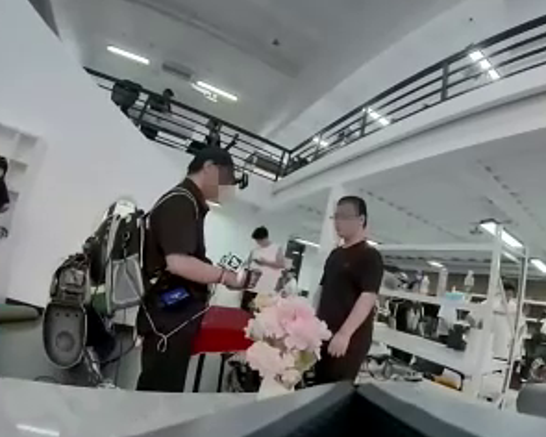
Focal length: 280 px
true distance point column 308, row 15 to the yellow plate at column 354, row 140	Not visible.
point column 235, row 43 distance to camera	6.14 m.
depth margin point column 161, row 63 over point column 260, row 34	1.30 m.
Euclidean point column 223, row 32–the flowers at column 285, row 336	7.15 m.
